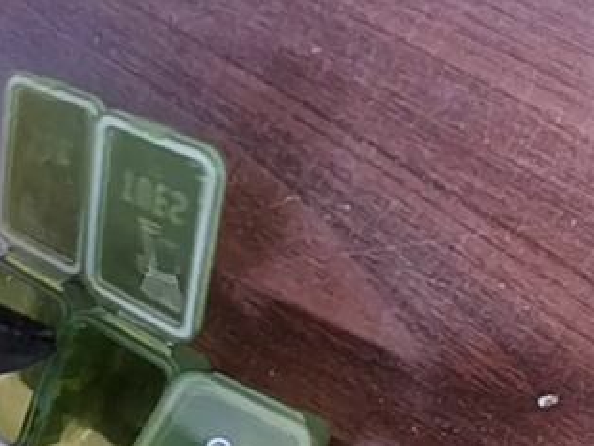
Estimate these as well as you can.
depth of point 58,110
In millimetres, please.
134 millimetres.
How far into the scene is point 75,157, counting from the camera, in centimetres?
13.3 centimetres.
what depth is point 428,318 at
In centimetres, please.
12.8 centimetres.
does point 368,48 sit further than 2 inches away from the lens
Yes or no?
Yes.
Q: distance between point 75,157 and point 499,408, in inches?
4.0 inches.
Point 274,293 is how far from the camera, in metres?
0.139 metres.
